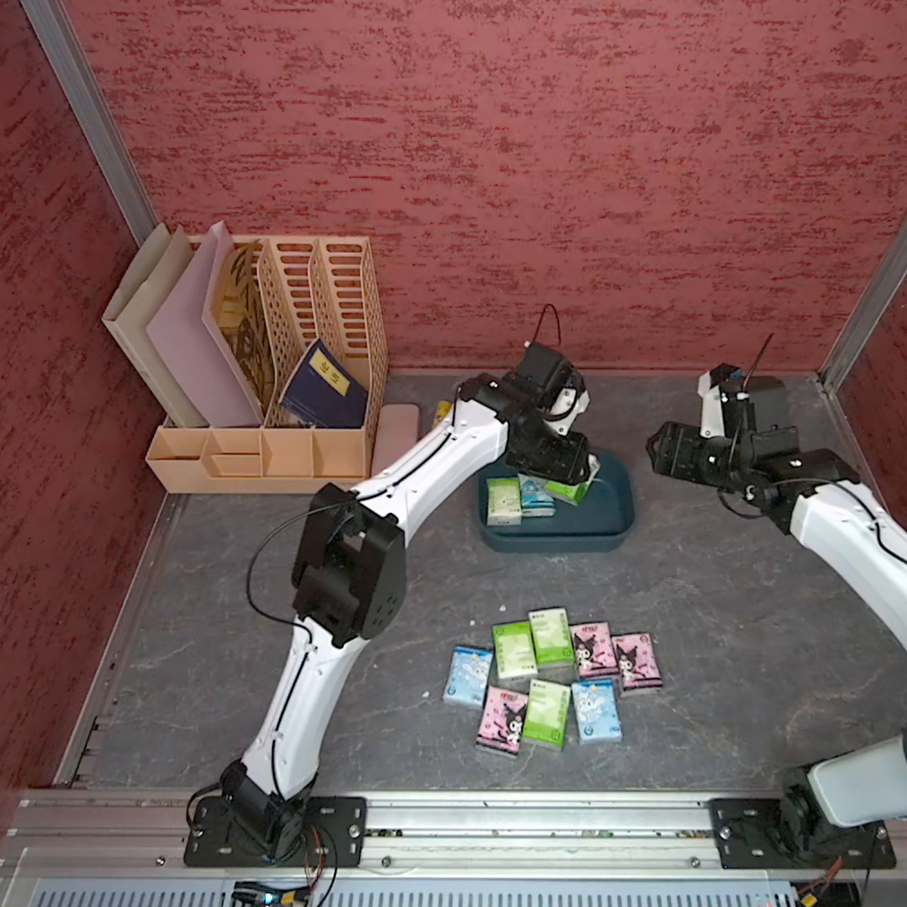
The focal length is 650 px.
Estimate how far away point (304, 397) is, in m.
1.023
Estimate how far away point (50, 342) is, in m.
0.820
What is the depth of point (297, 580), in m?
0.607
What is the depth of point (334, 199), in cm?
99.5
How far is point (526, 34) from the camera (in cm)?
80.9
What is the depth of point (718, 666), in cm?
88.8
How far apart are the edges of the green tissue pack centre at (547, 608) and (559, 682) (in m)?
0.097
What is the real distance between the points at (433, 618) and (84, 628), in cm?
47.7
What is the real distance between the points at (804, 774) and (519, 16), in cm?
91.9
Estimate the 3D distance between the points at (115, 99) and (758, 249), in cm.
97.6
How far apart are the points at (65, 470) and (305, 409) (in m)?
0.327
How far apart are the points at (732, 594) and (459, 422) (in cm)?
54.9
